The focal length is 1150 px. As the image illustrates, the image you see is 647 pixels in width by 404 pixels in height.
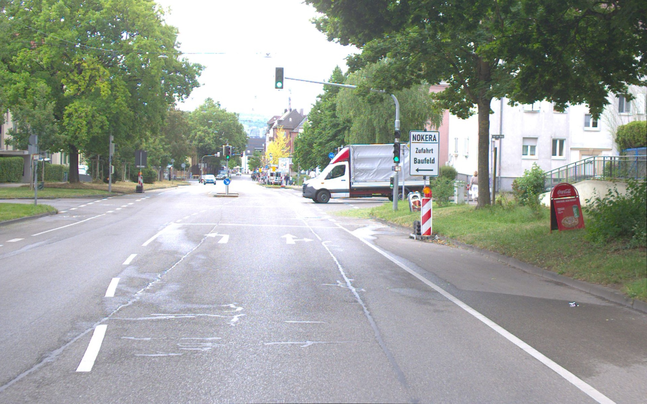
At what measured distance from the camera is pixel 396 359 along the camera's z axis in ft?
33.5

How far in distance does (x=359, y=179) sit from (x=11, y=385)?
54.4m

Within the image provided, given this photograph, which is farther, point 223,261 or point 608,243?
point 223,261

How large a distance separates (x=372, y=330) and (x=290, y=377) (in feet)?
10.5

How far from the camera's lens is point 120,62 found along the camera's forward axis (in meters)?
73.0

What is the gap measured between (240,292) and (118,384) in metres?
7.76

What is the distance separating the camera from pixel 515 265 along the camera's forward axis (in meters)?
22.4

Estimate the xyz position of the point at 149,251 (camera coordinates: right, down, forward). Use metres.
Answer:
(-3.89, 1.20, 26.12)

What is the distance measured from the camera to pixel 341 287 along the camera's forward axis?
1749 cm

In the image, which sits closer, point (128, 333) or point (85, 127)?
point (128, 333)

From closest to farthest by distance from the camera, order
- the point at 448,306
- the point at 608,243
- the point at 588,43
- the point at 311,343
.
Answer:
the point at 311,343 < the point at 448,306 < the point at 608,243 < the point at 588,43

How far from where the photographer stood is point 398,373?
9535mm

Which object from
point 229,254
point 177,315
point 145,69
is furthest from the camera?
point 145,69

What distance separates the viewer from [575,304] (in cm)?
1516

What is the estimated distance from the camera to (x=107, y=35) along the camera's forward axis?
7067 centimetres

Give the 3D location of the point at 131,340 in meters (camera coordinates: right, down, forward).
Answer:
(-1.90, 1.42, 11.56)

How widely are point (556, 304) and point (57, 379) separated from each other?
25.9 ft

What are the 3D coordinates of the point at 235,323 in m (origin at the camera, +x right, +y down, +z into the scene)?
(-0.95, 1.39, 12.84)

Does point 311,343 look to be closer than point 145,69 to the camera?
Yes

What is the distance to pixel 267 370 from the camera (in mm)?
9567

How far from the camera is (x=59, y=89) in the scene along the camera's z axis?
69.5m

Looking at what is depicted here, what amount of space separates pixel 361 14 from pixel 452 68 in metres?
15.5

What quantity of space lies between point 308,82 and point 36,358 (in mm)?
37577
